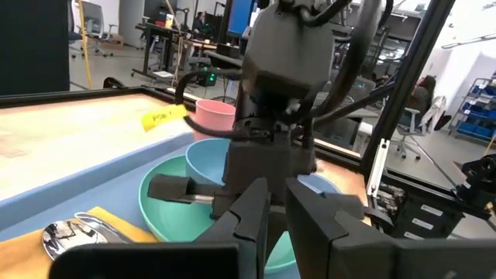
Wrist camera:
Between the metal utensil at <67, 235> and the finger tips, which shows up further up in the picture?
The finger tips are further up in the picture.
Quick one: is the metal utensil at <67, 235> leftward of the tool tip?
yes
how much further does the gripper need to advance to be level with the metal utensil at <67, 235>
It's 10.6 centimetres.
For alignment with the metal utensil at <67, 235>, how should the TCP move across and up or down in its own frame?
Move 19.4 centimetres left and 11.8 centimetres down.
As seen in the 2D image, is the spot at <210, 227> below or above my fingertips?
In the 2D image, the spot at <210, 227> is below the fingertips.
